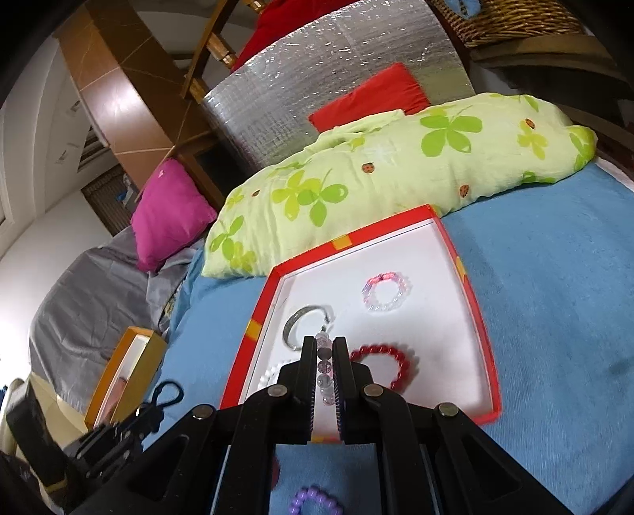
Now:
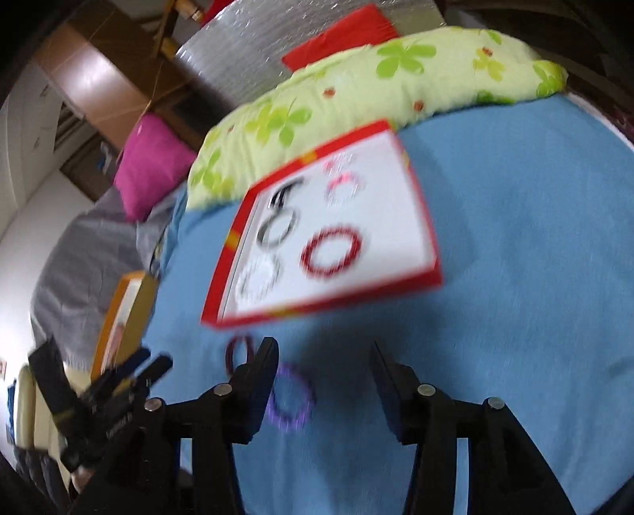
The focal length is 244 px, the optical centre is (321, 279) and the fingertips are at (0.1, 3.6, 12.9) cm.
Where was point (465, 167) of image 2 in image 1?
[518, 271]
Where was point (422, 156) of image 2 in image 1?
[471, 252]
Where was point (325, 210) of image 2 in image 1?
[364, 315]
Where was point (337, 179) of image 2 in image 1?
[378, 277]
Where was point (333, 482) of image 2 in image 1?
out of view
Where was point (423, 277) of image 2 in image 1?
[482, 419]
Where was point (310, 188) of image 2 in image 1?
[345, 280]
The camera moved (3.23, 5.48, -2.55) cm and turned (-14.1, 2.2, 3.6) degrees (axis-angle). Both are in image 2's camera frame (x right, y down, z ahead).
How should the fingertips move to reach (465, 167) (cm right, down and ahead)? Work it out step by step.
Same point in image 1: (518, 271)
Lens distortion: too large to triangulate
Depth: about 20.8 cm
Right of the camera: about 15.5 cm
Down from the camera: about -12.0 cm
From the fingertips = (right, down, depth) - fingertips = (15.5, -12.0, 20.8) - (0.1, 3.6, 12.9) = (15.4, -15.6, 7.9) cm
Between the fingers? no
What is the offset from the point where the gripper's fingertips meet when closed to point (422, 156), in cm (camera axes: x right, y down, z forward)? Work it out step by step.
Same point in image 1: (471, 252)
Lens distortion: too large to triangulate
Depth: about 25.1 cm
Right of the camera: about 12.4 cm
Down from the camera: about -15.1 cm
From the fingertips = (right, down, depth) - fingertips = (12.4, -15.1, 25.1) - (0.1, 3.6, 12.9) = (12.3, -18.7, 12.2) cm
Between the fingers? no
